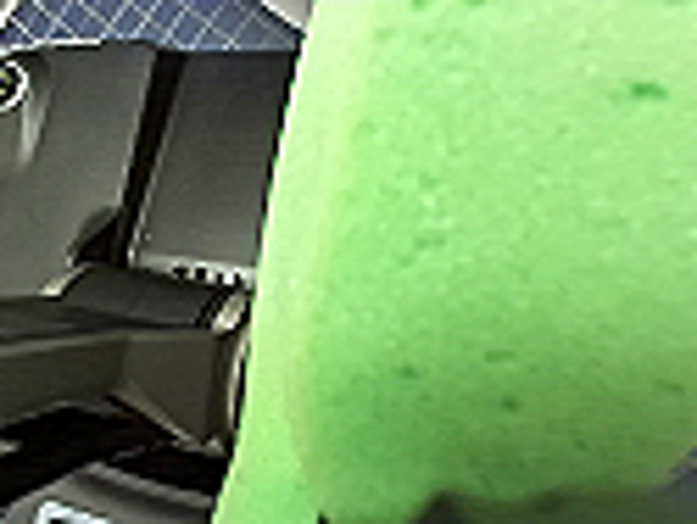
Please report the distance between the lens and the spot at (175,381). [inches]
10.9
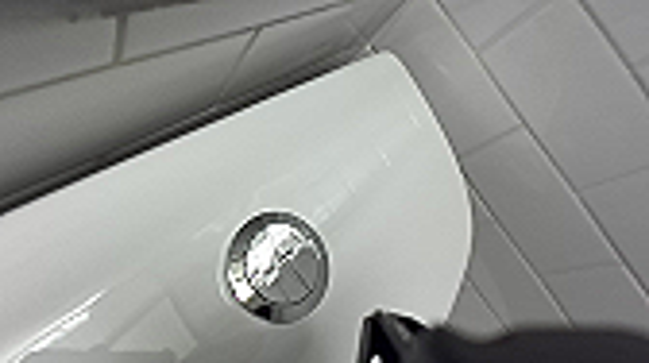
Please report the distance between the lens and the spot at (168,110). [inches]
8.4
